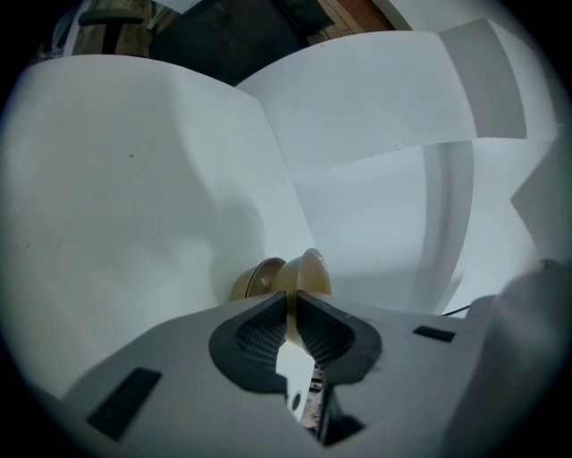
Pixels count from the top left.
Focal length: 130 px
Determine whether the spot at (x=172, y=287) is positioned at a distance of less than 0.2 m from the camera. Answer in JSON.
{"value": true}

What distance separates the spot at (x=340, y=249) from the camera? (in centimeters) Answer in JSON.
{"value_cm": 71.7}

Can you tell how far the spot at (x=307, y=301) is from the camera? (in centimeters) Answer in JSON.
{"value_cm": 9.0}

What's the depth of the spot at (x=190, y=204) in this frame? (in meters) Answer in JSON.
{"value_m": 0.132}

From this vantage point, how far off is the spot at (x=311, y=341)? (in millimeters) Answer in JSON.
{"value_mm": 83}

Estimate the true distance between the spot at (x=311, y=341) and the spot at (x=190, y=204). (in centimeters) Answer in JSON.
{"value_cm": 17.6}

